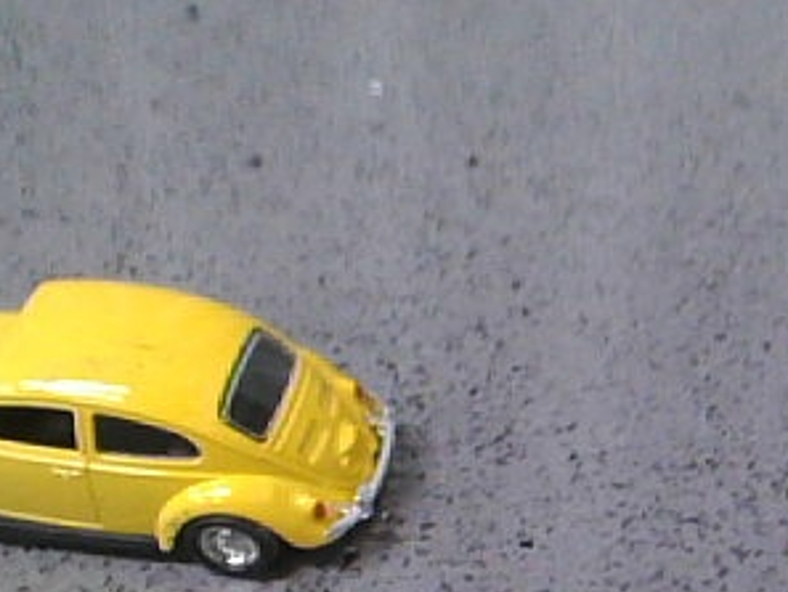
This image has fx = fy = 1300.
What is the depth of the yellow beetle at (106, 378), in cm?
25.3
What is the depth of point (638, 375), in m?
0.31
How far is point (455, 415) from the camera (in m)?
0.29
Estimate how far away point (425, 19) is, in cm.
43.6
